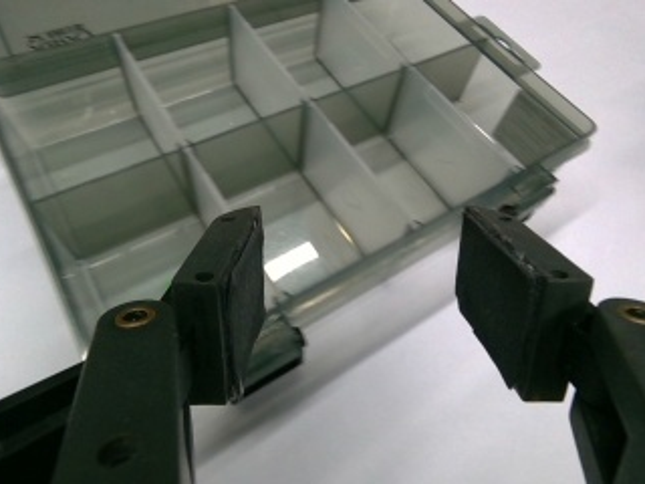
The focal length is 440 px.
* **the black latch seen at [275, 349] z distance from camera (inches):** 4.9
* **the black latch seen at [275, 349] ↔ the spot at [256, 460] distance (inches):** 1.6
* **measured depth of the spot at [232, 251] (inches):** 3.2
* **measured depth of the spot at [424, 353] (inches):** 6.4
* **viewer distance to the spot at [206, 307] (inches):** 2.8
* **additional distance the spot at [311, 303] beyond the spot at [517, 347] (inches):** 1.9
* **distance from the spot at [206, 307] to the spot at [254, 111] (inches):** 6.2
